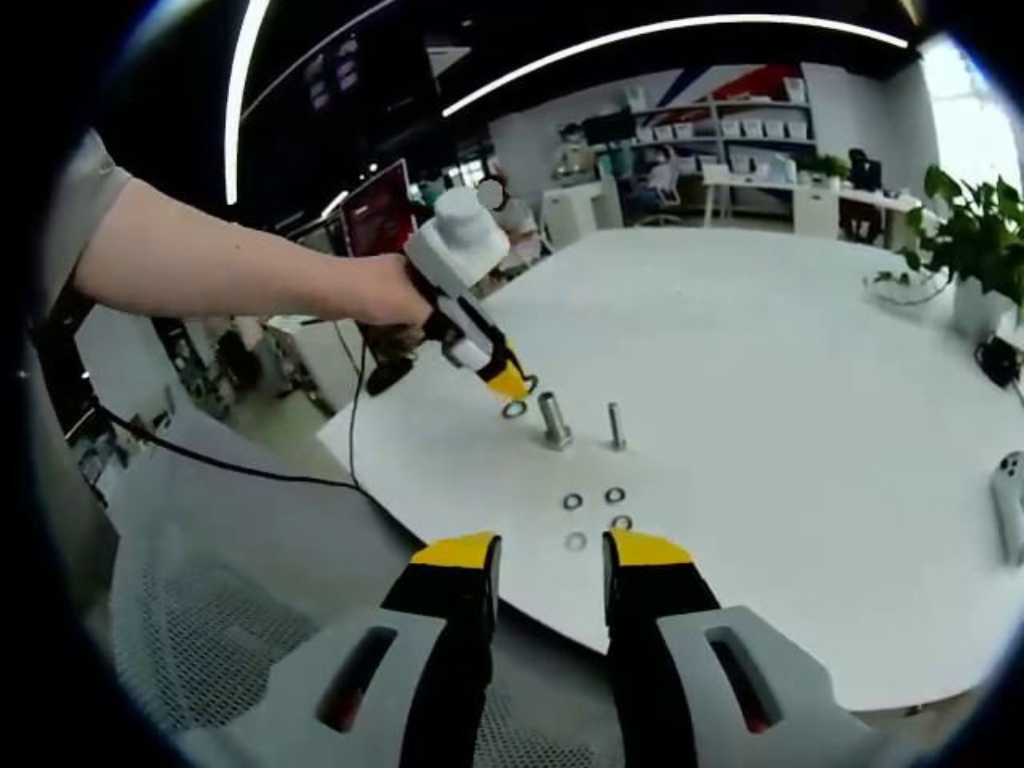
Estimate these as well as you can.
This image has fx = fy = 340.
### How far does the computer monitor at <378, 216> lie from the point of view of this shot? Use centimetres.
74.0cm.

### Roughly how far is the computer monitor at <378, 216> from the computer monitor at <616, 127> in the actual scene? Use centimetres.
362.1cm.

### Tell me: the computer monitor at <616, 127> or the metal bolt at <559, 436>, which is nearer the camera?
The metal bolt.

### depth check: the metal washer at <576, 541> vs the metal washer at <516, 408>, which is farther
The metal washer at <516, 408>.

